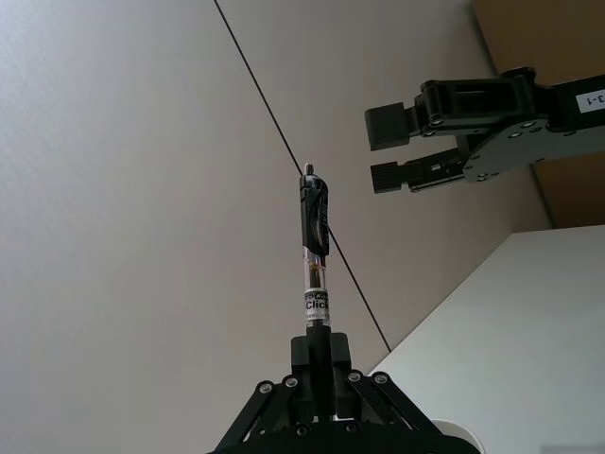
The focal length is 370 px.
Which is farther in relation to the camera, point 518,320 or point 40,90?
point 518,320

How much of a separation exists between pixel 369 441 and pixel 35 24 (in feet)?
1.83

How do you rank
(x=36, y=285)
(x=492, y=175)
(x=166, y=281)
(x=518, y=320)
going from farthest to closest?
(x=518, y=320)
(x=166, y=281)
(x=36, y=285)
(x=492, y=175)

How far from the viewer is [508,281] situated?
67.1 cm

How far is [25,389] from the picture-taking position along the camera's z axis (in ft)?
1.29

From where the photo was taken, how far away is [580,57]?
0.71m

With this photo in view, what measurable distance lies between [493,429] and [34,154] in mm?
602

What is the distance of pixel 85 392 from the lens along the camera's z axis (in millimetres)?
419

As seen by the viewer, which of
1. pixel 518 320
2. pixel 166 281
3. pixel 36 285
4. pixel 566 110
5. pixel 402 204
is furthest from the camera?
pixel 402 204

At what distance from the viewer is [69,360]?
416 mm

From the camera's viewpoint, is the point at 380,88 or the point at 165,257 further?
the point at 380,88

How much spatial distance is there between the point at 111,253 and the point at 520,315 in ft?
1.94

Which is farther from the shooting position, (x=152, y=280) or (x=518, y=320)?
(x=518, y=320)

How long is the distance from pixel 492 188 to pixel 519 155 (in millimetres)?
692

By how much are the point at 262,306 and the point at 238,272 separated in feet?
0.20

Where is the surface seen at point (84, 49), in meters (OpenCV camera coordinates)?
(-0.274, -0.214, 0.460)

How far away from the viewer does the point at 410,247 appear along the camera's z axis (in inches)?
26.98

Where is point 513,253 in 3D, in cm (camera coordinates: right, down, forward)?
(42.7, 6.6, 75.4)

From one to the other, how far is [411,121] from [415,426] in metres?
0.12

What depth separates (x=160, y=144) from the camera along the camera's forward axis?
492mm

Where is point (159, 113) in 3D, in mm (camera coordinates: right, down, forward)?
(-194, -145, 496)

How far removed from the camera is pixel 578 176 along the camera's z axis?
2.685 feet

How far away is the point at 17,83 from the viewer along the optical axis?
42.3 cm
